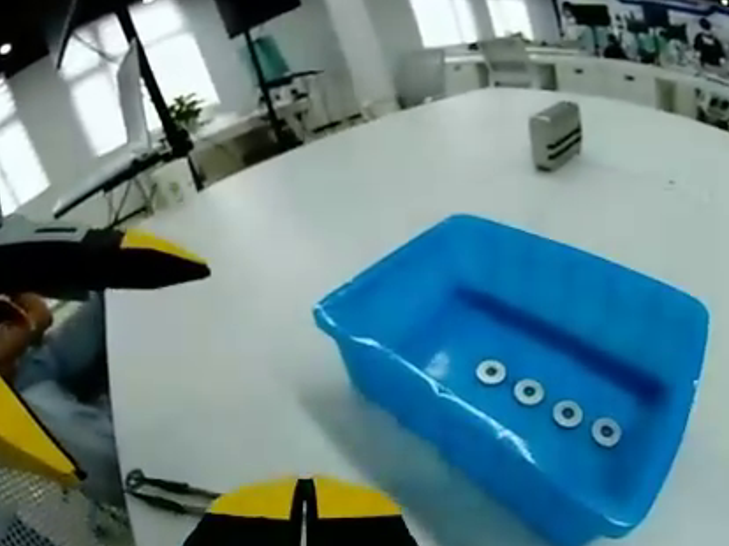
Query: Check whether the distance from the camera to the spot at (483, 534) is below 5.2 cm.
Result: No
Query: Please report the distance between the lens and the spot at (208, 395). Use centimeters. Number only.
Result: 21.3
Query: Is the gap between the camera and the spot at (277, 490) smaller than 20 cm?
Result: Yes
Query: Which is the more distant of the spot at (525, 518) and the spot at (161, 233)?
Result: spot at (161, 233)
